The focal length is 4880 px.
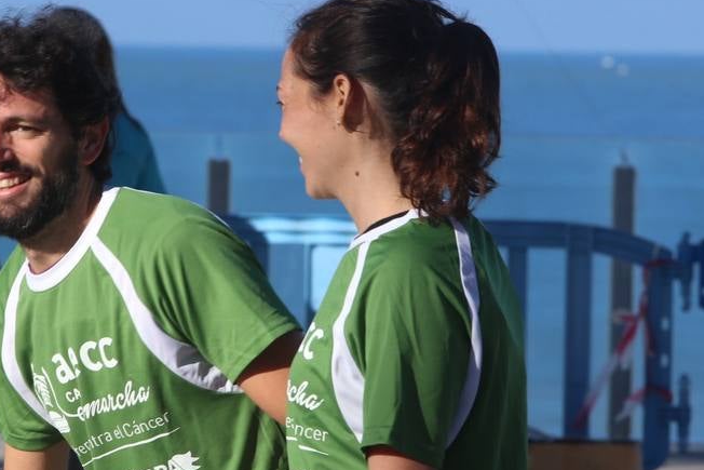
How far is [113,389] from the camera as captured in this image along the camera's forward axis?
23.0 feet

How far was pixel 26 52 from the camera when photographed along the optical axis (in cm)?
712

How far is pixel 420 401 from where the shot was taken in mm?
5750

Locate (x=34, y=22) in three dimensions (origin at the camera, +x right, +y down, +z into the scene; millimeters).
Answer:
(-474, -317, 7264)

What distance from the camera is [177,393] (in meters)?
7.02

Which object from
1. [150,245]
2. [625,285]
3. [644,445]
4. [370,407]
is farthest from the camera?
[625,285]

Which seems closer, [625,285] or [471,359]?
[471,359]

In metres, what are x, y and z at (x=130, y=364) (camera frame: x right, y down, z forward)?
(-0.32, 0.19, 6.99)

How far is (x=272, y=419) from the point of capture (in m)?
7.05

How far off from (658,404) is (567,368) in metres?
0.85

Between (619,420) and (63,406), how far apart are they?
2073 cm

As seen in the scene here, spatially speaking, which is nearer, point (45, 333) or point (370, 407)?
point (370, 407)

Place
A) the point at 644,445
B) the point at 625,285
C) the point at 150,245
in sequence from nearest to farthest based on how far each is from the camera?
1. the point at 150,245
2. the point at 644,445
3. the point at 625,285

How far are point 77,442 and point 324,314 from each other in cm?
121

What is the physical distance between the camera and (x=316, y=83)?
6.07 meters

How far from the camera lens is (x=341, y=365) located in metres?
5.91

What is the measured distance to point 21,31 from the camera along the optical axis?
7197 mm

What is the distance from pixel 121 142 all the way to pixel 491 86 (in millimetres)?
9625

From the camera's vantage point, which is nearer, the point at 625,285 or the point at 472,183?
the point at 472,183

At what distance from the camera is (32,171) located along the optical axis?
7.08 meters

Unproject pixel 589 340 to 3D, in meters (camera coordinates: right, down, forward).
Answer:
(1.17, 0.52, 24.07)

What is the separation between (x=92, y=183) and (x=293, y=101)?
3.79ft

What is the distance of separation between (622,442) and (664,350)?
6.16 metres
